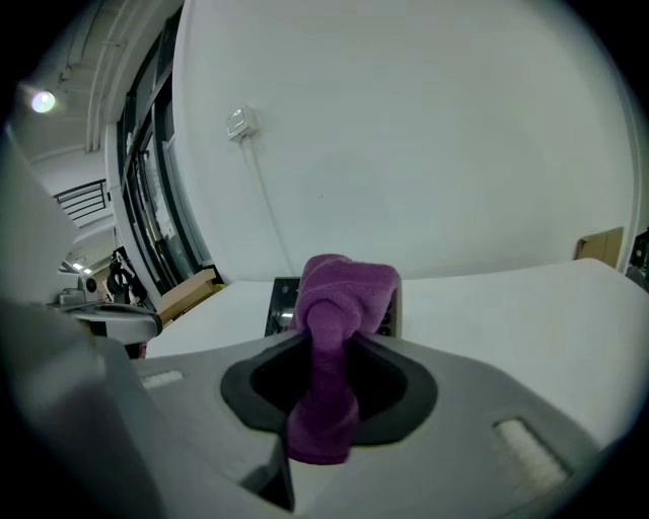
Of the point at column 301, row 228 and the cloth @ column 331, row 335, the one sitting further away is the point at column 301, row 228.
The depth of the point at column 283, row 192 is 40 centimeters.
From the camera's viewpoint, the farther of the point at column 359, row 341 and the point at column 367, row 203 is the point at column 367, row 203.
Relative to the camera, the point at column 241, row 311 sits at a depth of 36 centimeters.
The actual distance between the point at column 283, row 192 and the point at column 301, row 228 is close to 11 centimeters.
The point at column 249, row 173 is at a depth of 40 centimeters.
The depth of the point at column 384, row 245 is 37 centimeters.
